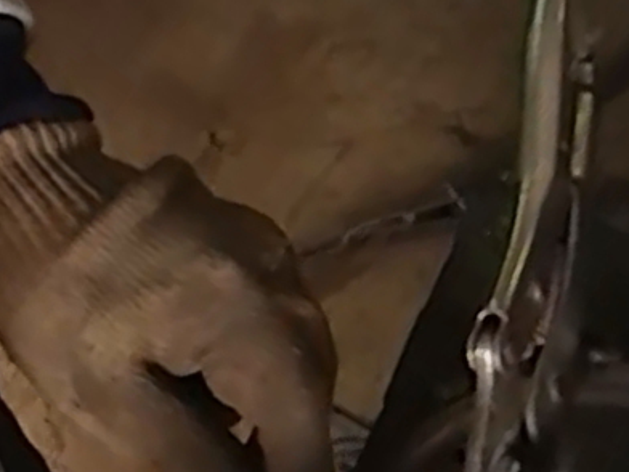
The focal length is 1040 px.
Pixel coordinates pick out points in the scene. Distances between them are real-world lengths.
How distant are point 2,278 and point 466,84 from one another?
1.324 meters

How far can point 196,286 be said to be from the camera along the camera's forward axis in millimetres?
306

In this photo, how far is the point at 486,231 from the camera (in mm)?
1429

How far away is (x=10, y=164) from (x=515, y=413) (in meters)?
0.168

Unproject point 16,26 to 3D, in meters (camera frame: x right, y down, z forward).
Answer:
(-0.099, -0.070, 0.350)

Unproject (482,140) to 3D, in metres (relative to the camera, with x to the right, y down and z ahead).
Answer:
(0.242, -0.137, 1.495)

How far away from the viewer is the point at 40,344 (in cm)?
31.4

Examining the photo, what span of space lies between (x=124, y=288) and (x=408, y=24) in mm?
1432

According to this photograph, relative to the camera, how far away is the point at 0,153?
31.7 centimetres

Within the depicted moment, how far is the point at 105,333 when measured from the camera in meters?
0.307

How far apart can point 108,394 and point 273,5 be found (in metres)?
1.471

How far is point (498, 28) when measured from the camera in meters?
1.651

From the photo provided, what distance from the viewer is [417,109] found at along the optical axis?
1577 mm

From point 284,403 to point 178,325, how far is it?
40mm

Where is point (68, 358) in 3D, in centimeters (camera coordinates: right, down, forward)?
(-7.4, 3.7, 31.2)

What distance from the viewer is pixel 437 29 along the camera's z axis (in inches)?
65.32

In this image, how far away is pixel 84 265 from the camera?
12.14 inches

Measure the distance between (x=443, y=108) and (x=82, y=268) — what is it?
4.226 feet
